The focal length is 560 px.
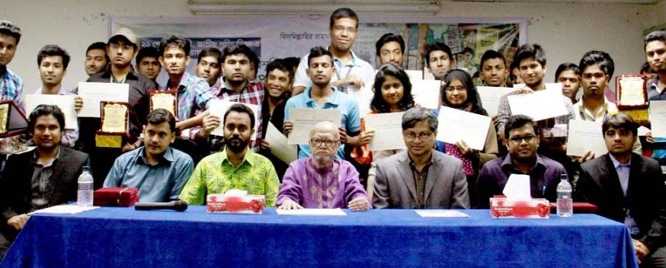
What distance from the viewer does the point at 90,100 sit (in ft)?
14.2

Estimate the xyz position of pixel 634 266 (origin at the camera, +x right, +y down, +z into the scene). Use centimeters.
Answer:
(135, 59, 248)

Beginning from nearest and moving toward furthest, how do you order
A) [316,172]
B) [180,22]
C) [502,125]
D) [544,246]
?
1. [544,246]
2. [316,172]
3. [502,125]
4. [180,22]

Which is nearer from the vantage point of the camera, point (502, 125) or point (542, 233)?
point (542, 233)

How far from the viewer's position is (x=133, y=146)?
14.4ft

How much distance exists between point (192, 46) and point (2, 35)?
327 cm

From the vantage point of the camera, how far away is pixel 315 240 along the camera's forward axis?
2.53 meters

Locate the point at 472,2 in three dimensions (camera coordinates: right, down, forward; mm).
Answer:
(1942, -1826, 7717)

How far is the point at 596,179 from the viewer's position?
3.75m

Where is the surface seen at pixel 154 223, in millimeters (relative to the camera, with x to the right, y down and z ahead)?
(-833, 417, 2598)

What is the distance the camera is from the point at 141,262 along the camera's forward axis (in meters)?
2.58

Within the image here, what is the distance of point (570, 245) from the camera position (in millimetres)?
2516

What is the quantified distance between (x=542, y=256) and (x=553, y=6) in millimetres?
6182

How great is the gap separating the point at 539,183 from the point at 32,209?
3.46m

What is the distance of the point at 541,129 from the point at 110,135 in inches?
128

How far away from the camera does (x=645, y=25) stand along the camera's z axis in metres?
7.79

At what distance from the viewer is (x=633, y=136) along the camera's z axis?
380 cm

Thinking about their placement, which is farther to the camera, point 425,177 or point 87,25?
point 87,25

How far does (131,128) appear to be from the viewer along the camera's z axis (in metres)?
4.44

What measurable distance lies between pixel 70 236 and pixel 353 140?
2113 mm

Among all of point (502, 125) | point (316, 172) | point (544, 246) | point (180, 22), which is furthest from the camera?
point (180, 22)

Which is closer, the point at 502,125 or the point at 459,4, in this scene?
the point at 502,125

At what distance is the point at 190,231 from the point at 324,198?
1.09 metres
